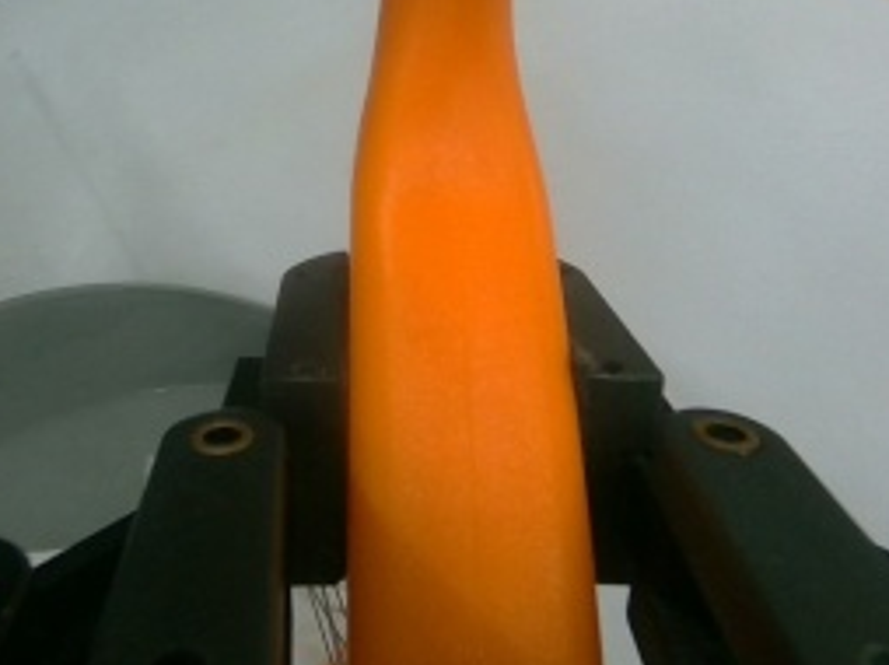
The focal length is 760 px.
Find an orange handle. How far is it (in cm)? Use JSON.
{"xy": [470, 547], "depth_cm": 6.9}
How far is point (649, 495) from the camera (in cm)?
7.3
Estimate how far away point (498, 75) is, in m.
0.093
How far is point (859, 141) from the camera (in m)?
0.257
